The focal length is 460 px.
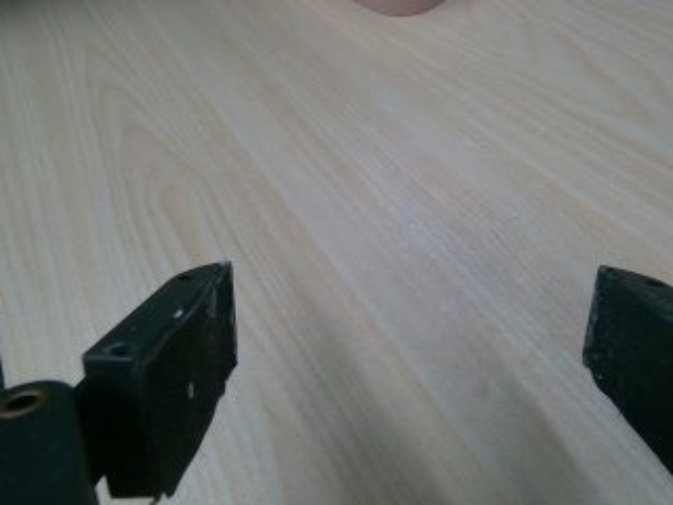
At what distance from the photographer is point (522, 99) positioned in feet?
0.603

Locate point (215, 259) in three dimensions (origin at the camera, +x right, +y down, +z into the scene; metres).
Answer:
(-0.042, 0.003, 0.164)

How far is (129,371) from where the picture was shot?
0.207 ft

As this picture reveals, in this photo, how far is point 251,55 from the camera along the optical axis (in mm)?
229

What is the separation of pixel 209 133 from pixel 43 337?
3.96 inches

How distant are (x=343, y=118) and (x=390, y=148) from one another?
0.089 feet

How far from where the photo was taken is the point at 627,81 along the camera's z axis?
0.180 m

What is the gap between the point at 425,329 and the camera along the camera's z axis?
13.7 cm

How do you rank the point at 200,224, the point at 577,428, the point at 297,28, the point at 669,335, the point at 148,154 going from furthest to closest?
the point at 297,28, the point at 148,154, the point at 200,224, the point at 577,428, the point at 669,335

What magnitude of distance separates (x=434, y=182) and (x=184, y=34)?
16.9 centimetres

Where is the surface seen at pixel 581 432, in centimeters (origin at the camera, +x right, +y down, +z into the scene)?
(6.4, 4.7, 11.5)

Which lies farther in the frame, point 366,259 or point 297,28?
point 297,28

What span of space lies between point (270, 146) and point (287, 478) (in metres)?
0.126

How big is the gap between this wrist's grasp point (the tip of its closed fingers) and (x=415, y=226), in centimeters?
5.0

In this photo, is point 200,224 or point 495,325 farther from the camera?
point 200,224

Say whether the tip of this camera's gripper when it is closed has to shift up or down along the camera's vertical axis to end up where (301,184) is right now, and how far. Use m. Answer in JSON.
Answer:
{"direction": "up", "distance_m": 0.033}

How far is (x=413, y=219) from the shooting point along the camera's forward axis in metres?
0.160

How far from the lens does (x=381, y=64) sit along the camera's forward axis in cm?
20.9

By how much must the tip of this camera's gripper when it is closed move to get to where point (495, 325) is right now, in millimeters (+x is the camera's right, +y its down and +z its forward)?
(32, 15, 23)

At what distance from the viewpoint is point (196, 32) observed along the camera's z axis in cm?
24.7

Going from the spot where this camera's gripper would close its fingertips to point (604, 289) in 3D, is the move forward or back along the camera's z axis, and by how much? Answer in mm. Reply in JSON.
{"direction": "back", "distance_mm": 26}

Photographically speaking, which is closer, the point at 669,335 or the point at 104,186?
the point at 669,335

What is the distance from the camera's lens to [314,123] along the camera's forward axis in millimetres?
195

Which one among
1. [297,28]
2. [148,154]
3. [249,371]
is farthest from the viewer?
[297,28]

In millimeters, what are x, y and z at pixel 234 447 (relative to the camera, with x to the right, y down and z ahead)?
(-28, 54, 128)

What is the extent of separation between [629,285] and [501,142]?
4.17 inches
